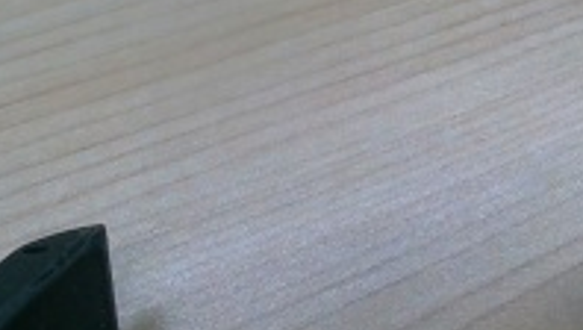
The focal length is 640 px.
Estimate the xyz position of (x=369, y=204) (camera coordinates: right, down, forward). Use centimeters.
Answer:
(1.4, 0.7, 11.6)

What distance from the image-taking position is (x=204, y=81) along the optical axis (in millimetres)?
132

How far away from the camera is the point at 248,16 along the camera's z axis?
0.14 metres

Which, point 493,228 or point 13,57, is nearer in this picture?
point 493,228

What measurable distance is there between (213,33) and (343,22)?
0.03 metres

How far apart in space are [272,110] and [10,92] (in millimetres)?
53

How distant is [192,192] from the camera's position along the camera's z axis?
0.12m

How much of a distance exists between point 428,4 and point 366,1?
13 millimetres

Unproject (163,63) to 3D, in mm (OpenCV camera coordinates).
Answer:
(-26, -20, 135)

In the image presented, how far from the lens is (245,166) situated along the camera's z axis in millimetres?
121

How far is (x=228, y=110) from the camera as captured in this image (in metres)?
0.13

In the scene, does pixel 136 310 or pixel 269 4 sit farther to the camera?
pixel 269 4

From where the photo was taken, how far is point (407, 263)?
109 millimetres

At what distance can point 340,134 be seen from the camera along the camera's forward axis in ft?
0.41

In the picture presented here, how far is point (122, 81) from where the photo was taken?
5.23 inches

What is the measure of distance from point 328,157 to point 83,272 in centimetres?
5.3

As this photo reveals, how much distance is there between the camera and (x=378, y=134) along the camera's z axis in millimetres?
124

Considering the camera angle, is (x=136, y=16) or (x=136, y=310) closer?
(x=136, y=310)

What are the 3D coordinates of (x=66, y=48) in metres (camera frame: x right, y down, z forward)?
(-0.046, -0.024, 0.138)

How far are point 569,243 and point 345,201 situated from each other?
40 mm

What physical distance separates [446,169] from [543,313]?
0.103 ft
